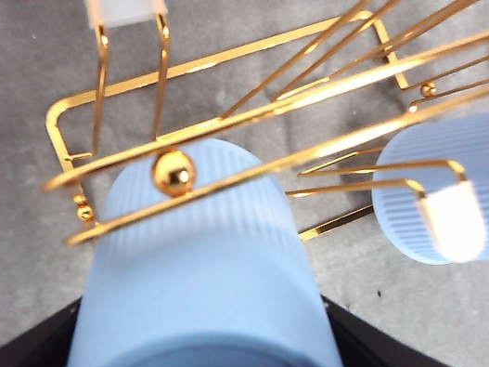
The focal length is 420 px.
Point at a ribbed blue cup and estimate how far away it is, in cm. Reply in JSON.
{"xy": [204, 344], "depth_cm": 7.2}
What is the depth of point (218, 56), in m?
0.27
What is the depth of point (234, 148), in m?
0.12
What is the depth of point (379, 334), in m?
0.10
